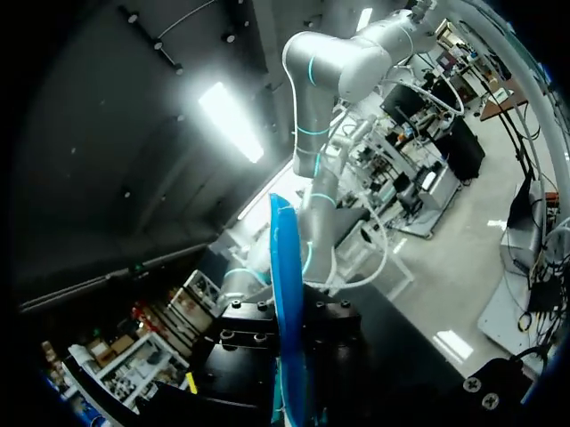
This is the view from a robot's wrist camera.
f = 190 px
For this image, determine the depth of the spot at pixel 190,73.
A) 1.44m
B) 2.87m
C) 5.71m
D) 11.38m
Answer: A) 1.44m
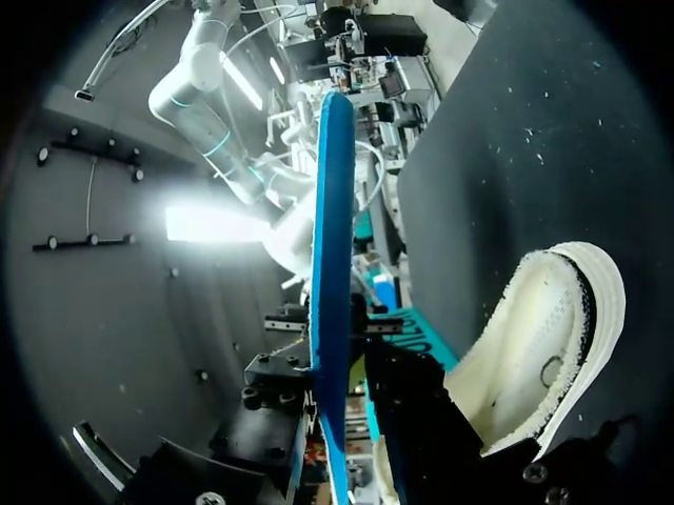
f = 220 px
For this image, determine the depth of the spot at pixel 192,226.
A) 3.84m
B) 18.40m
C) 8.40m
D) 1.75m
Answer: D) 1.75m
